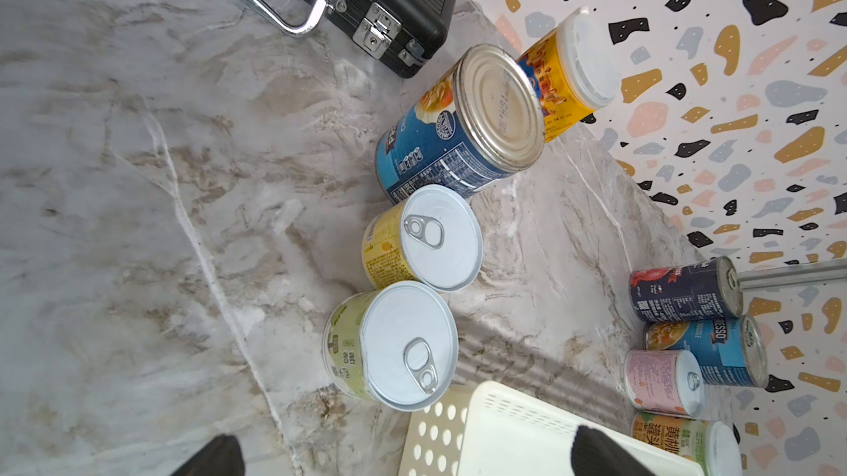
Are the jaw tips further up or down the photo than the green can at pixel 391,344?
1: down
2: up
1: down
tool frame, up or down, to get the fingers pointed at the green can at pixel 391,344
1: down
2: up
1: down
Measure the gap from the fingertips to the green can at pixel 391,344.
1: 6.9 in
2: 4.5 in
2: 4.5 in
